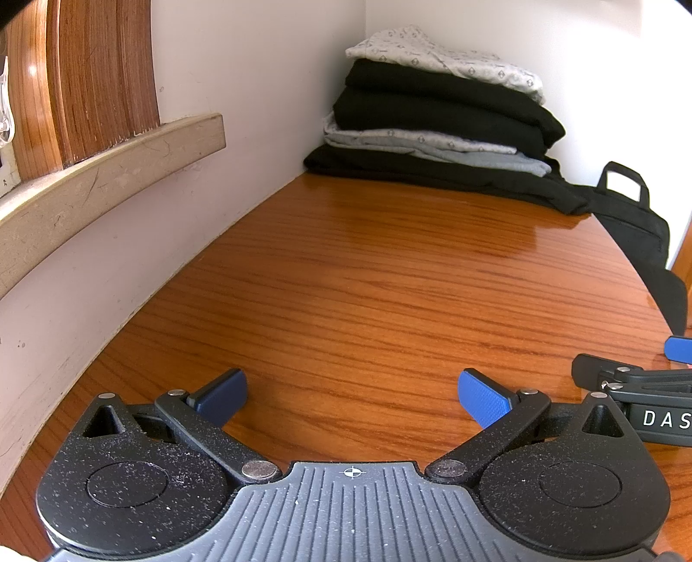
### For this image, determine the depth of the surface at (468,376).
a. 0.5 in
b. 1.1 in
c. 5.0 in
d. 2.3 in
c. 5.0 in

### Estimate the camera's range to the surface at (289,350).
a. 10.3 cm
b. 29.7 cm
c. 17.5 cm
c. 17.5 cm

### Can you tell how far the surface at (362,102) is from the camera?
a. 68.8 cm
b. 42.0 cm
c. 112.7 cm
b. 42.0 cm

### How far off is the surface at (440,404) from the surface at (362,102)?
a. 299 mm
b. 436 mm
b. 436 mm

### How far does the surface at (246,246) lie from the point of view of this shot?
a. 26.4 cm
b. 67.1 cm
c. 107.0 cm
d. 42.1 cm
a. 26.4 cm

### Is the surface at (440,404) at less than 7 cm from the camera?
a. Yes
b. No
b. No

